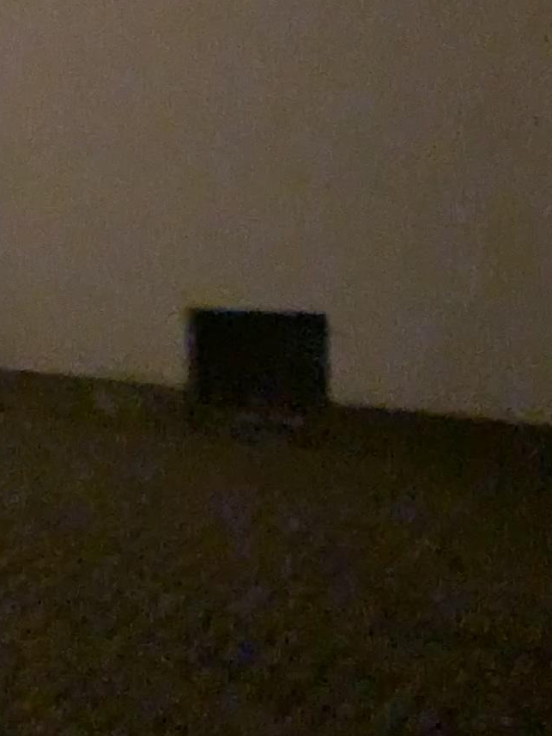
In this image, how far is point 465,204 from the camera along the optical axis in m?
4.78

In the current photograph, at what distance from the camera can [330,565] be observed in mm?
4107

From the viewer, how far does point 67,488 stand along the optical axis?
15.6 ft

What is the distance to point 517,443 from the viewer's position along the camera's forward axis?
4.84m

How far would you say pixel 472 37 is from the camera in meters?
4.66

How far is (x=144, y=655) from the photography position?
366 cm

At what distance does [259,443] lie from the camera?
5006mm
